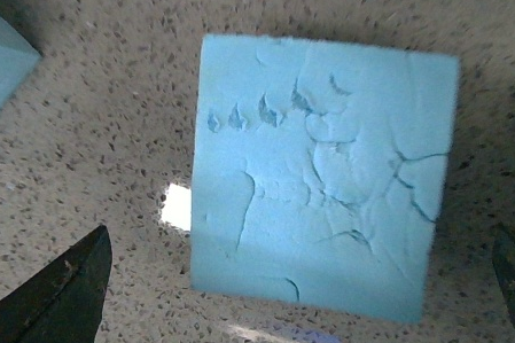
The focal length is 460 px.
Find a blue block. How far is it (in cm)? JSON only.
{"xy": [325, 137], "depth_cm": 10.1}
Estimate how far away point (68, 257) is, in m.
0.085
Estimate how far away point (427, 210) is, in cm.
9.7
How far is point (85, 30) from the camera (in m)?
0.175
